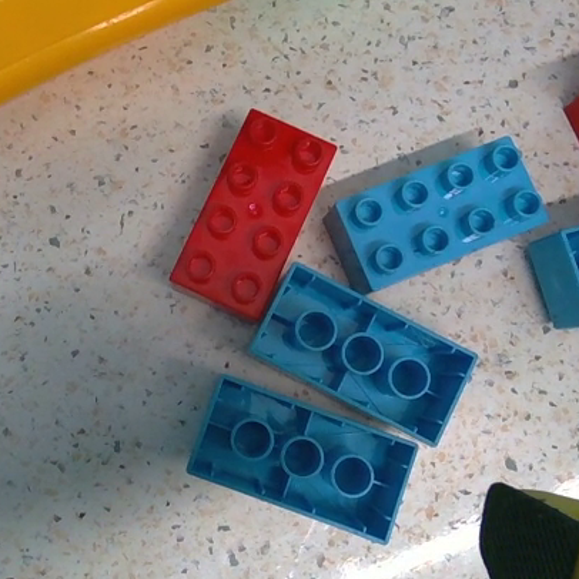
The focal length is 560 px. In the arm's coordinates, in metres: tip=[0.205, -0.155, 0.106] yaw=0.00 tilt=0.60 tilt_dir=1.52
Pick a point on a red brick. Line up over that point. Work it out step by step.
Red brick: at (253, 214)
Where the gripper would land: (208, 455)
Offset right in the image ≈ 0.013 m
Offset up in the image ≈ 0.076 m
Image right, in the arm's axes = (cos(yaw), sin(yaw)) = (cos(0.00), sin(0.00)) = (1.000, 0.000)
Image up, in the arm's axes = (-sin(yaw), cos(yaw)) = (0.000, 1.000)
Move = offset right × image right + offset up × image up = 0.013 × (1.000, 0.000) + 0.076 × (0.000, 1.000) = (0.013, 0.076) m
New position = tip + move = (0.205, -0.155) + (0.013, 0.076) = (0.218, -0.079) m
Length of the move = √(0.013² + 0.076²) = 0.077 m
Lined up before moving (within 0.02 m)? 0.077 ≥ 0.02, so no
